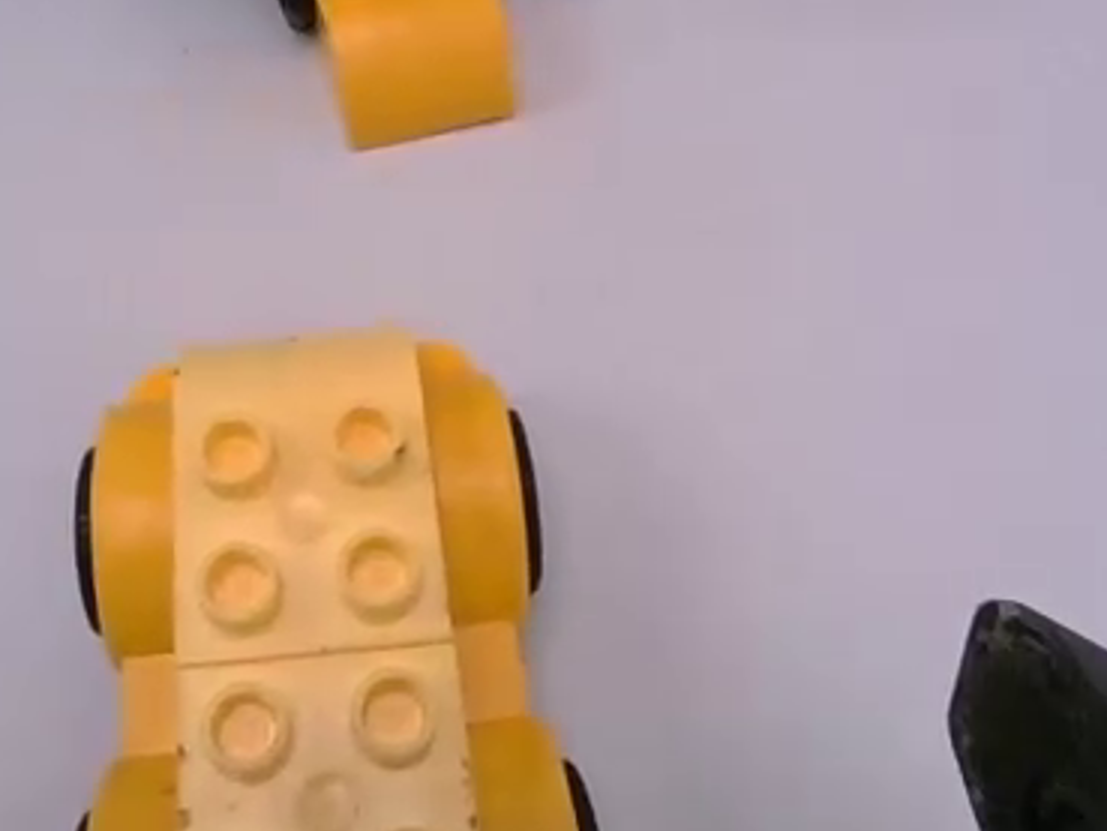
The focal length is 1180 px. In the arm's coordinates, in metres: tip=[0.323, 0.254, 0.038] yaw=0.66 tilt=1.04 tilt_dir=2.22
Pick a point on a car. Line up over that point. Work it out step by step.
Car: at (316, 637)
Where the gripper would land: (383, 760)
Error right in the picture ≈ -0.007 m
Error up in the picture ≈ 0.013 m
Picture right, in the arm's axes = (cos(yaw), sin(yaw)) = (cos(0.66), sin(0.66)) = (0.790, 0.613)
Picture up, in the arm's axes = (-sin(yaw), cos(yaw)) = (-0.613, 0.790)
Move = error right · picture right + error up · picture up = -0.007 · (0.790, 0.613) + 0.013 · (-0.613, 0.790) = (-0.013, 0.006) m
Target = tip + move = (0.323, 0.254) + (-0.013, 0.006) = (0.310, 0.260) m
Length of the move = √((-0.013)² + 0.006²) = 0.014 m
Already lined up (within 0.02 m)? 0.014 < 0.02, so yes
